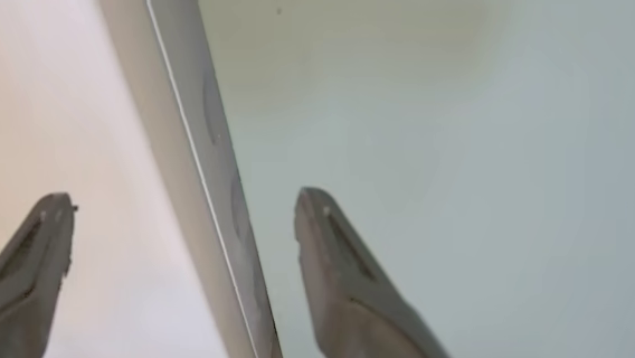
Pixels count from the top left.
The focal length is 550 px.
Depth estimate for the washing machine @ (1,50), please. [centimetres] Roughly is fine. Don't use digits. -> Twenty-one centimetres.
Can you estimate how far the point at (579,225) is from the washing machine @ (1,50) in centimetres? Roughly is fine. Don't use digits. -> Twenty-eight centimetres.
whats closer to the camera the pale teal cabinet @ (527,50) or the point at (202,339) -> The pale teal cabinet @ (527,50).
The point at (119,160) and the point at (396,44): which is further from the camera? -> The point at (119,160).
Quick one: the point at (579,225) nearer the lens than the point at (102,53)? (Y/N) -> N.
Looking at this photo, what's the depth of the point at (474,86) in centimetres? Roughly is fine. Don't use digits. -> Twenty-four centimetres.
